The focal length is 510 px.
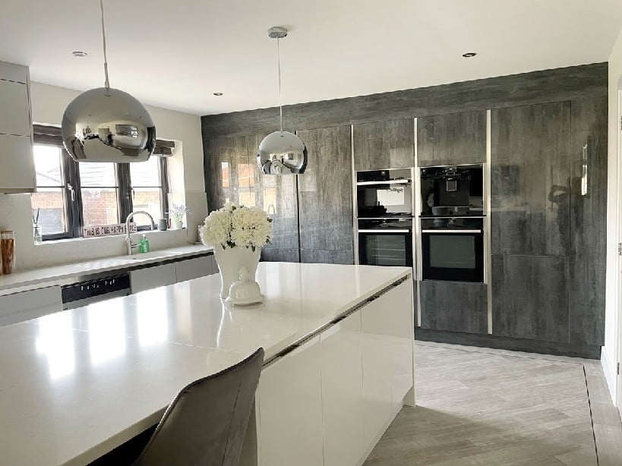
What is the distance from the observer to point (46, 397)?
53.1 inches

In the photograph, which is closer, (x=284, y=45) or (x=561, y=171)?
(x=284, y=45)

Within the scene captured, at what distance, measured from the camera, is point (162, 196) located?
574 centimetres

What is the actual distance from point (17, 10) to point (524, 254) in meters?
4.03

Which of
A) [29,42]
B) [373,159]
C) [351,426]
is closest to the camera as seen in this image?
[351,426]

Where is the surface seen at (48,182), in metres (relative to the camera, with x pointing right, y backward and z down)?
(-2.32, -4.52, -0.45)

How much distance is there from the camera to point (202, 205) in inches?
237

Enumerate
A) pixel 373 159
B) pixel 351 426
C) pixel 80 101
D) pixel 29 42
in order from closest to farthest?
pixel 80 101 → pixel 351 426 → pixel 29 42 → pixel 373 159

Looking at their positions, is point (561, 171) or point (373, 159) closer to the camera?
point (561, 171)

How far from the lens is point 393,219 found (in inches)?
196

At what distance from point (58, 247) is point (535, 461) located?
12.9 feet

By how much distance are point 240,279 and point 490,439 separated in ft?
5.81

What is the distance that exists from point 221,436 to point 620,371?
9.35ft

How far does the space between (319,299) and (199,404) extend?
128cm

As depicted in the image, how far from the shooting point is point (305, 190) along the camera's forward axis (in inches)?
213

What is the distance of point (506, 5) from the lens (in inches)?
107

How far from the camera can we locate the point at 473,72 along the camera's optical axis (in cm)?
422

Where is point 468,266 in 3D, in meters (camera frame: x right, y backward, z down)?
(1.44, -4.65, 0.30)

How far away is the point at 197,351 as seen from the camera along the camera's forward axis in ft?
5.59

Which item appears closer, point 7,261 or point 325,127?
point 7,261

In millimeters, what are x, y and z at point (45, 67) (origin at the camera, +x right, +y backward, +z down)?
(-1924, -3703, -1205)

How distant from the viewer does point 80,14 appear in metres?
2.64

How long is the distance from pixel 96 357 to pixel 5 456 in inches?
24.0
